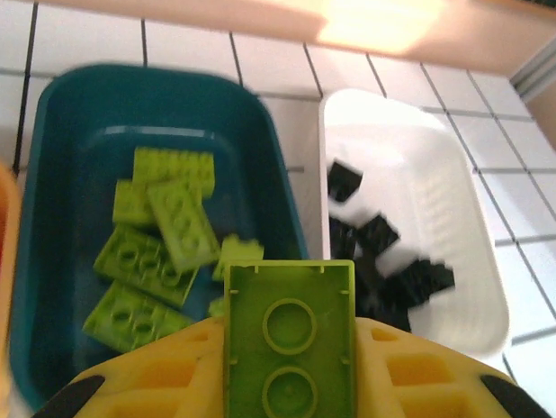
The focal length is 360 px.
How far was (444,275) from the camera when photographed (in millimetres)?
311

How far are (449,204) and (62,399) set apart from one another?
0.366 meters

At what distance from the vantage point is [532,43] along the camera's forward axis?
1.885 feet

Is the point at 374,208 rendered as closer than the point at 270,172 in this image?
No

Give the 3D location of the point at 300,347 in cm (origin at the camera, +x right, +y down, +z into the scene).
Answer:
(0.5, 3.2, 8.2)

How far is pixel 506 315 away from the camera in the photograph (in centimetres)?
27.4

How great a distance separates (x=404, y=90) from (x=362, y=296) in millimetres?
335

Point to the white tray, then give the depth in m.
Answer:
(450, 206), 0.355 m

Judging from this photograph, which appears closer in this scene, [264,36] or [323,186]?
[323,186]

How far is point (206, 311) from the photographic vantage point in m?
0.260

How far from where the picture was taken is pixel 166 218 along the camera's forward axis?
25.2 centimetres

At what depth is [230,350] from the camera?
0.273 ft

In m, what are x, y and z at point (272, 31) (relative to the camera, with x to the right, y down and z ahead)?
(-0.007, -0.226, 0.453)

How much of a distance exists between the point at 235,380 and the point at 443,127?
0.359 metres

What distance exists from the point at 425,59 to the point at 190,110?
1.371 feet

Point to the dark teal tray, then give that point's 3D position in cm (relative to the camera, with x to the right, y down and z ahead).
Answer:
(72,152), at (-15.8, -4.3, 27.1)

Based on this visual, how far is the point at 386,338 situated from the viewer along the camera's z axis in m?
0.081

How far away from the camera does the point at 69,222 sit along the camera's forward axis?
25.2 centimetres

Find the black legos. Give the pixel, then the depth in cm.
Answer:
(408, 286), 27.8 cm

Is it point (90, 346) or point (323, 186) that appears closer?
point (90, 346)
